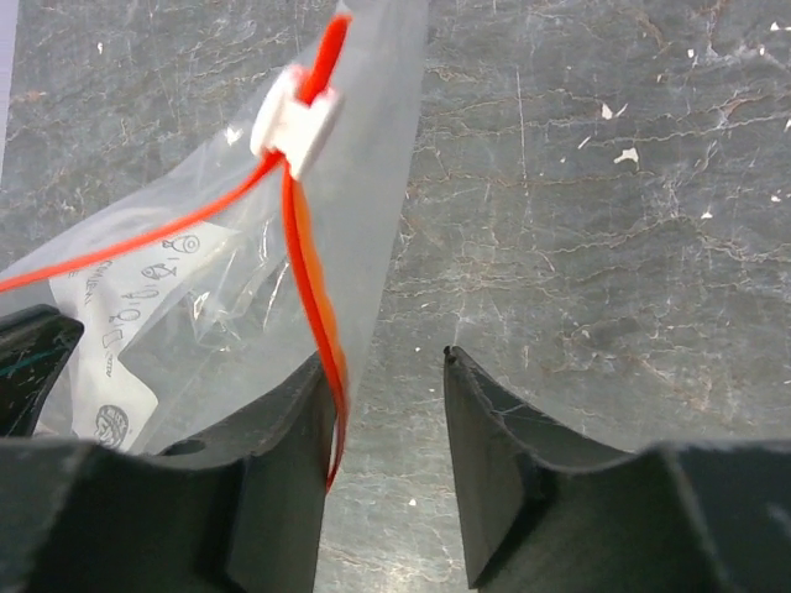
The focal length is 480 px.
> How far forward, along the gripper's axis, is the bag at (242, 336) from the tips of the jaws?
113 mm.
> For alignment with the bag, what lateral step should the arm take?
105 mm left.
